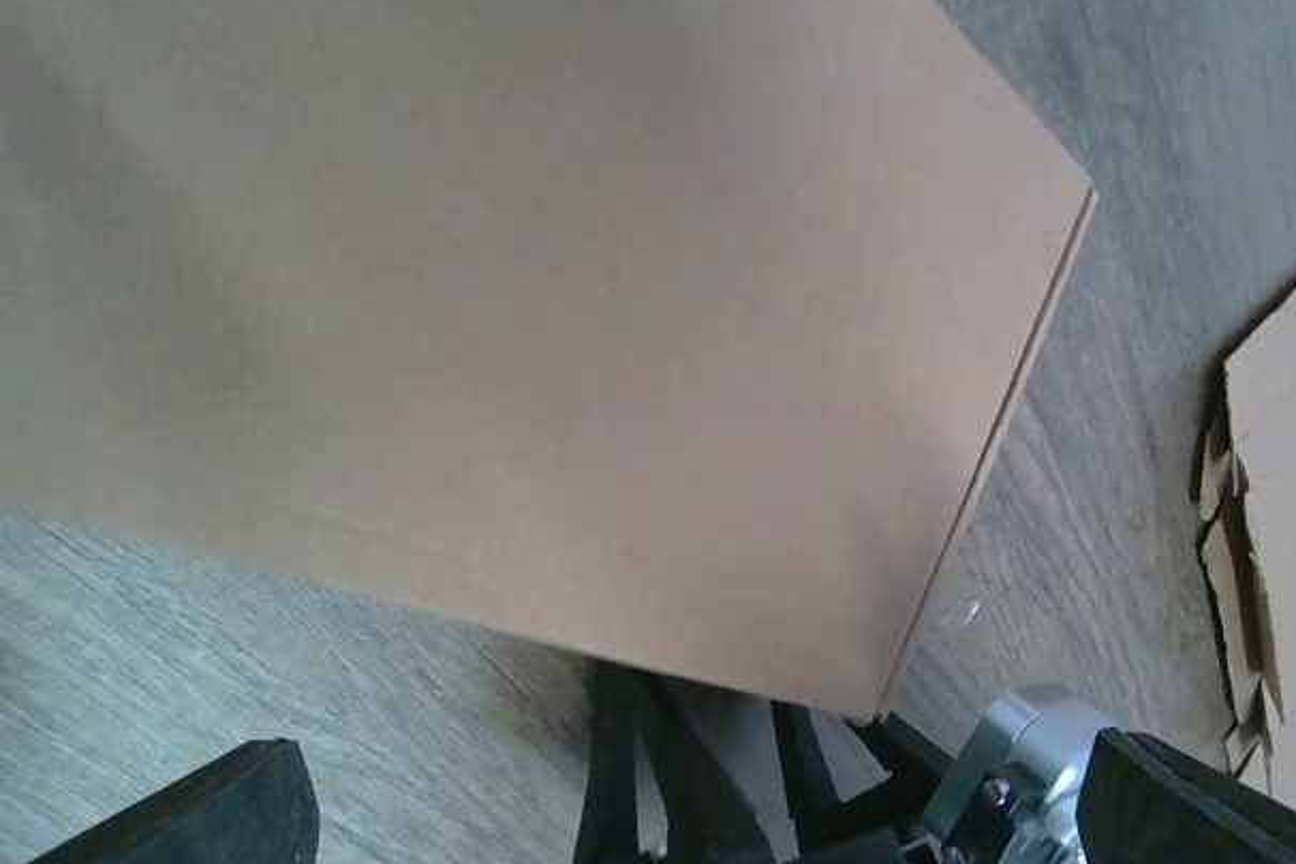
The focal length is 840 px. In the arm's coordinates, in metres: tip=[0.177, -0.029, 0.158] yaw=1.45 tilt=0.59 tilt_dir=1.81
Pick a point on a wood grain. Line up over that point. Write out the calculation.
Wood grain: pixel (1209, 97)
Going straight down, the gripper lands at: (457, 558)
Gap right in the picture ≈ 0.384 m
Gap up in the picture ≈ 0.135 m
Picture right, in the arm's axes = (cos(yaw), sin(yaw)) = (cos(1.45), sin(1.45)) = (0.121, 0.993)
Picture up, in the arm's axes = (-sin(yaw), cos(yaw)) = (-0.993, 0.121)
Move = gap right * picture right + gap up * picture up = 0.384 * (0.121, 0.993) + 0.135 * (-0.993, 0.121) = (-0.088, 0.398) m
Target = tip + move = (0.177, -0.029) + (-0.088, 0.398) = (0.089, 0.369) m
Distance to move = sqrt((-0.088)^2 + 0.398^2) = 0.408 m
Already lined up (within 0.02 m)? 0.408 >= 0.02, so no
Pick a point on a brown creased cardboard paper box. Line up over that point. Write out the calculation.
Brown creased cardboard paper box: pixel (582, 304)
Going straight down, the gripper lands at: (457, 558)
Gap right in the picture ≈ 0.029 m
Gap up in the picture ≈ 0.050 m
Picture right, in the arm's axes = (cos(yaw), sin(yaw)) = (cos(1.45), sin(1.45)) = (0.121, 0.993)
Picture up, in the arm's axes = (-sin(yaw), cos(yaw)) = (-0.993, 0.121)
Move = gap right * picture right + gap up * picture up = 0.029 * (0.121, 0.993) + 0.050 * (-0.993, 0.121) = (-0.046, 0.035) m
Target = tip + move = (0.177, -0.029) + (-0.046, 0.035) = (0.131, 0.006) m
Distance to move = sqrt((-0.046)^2 + 0.035^2) = 0.058 m
Already lined up (within 0.02 m)? 0.058 >= 0.02, so no
